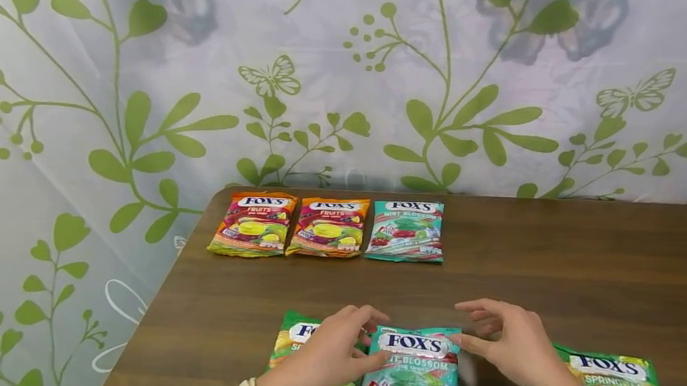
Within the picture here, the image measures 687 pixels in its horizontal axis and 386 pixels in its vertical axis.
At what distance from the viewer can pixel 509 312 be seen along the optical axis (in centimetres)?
44.6

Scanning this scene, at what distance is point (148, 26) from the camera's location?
2.056 ft

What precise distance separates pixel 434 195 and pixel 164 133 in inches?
21.33

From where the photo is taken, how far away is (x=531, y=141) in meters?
0.657

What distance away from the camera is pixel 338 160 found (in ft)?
2.783

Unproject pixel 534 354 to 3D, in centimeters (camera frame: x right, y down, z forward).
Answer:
(20.1, 18.8, 39.0)

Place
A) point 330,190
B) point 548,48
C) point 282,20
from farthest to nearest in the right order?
point 330,190
point 282,20
point 548,48

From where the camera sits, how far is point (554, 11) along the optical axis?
0.507m

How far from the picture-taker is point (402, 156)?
0.784 metres

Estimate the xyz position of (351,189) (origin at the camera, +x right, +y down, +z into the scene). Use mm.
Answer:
(20, -10, 909)

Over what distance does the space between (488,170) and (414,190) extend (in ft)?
0.576

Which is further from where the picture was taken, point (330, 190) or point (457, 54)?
point (330, 190)

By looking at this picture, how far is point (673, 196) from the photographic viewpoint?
2.386 ft

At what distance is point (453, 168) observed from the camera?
2.504 ft

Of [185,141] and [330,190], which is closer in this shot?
[185,141]

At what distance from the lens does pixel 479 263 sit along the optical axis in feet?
2.152

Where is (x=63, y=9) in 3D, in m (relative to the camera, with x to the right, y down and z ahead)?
(-0.368, -0.270, 0.569)

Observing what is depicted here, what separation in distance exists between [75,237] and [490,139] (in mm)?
685

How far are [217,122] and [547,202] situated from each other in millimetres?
686

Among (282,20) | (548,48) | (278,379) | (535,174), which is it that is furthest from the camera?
(535,174)

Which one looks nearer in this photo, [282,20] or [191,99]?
[282,20]

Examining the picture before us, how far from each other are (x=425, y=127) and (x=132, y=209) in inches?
21.48

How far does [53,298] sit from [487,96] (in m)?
0.725
